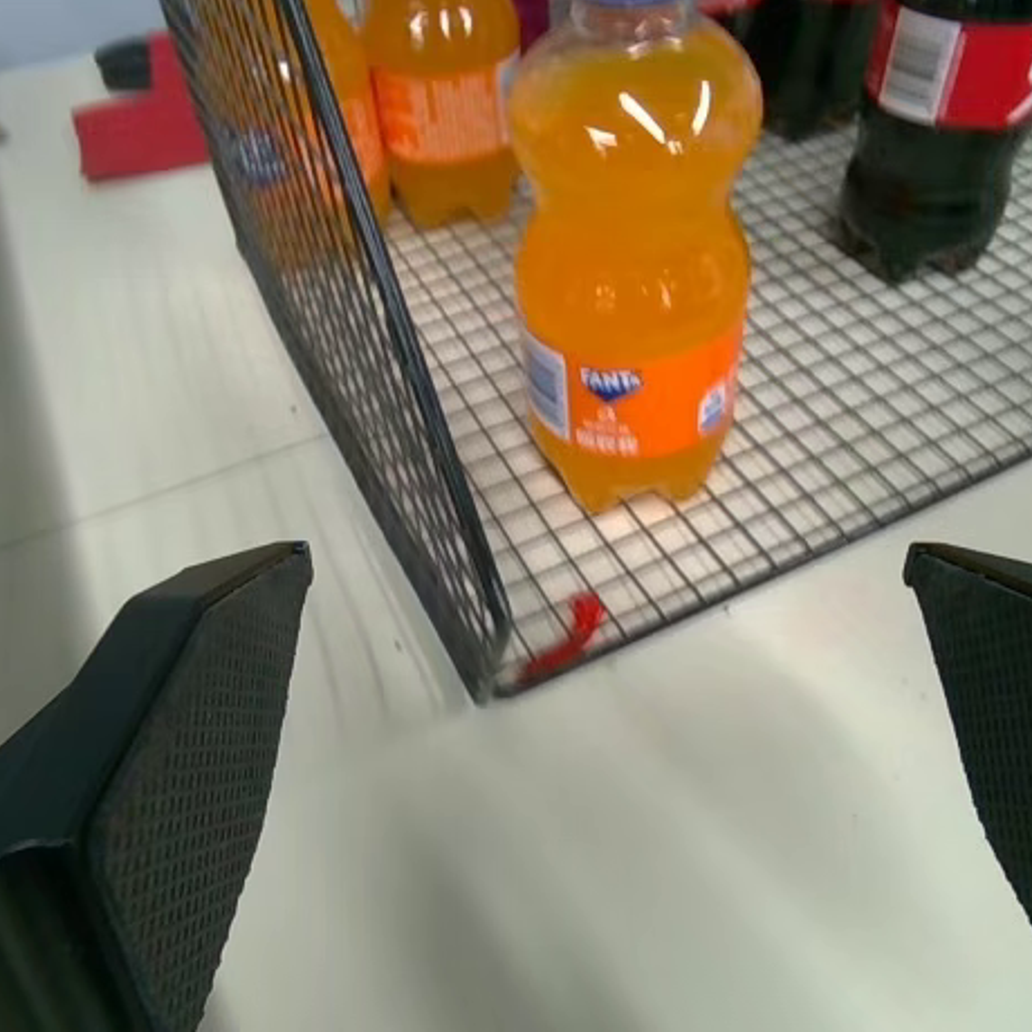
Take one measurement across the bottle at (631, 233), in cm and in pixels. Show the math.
Physical size ≈ 5.5 cm
Edges: (523, 233), (741, 233)
Apparent size = 741 - 523 = 218 px
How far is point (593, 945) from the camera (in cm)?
19.2
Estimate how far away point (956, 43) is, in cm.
27.6
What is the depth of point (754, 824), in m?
0.208
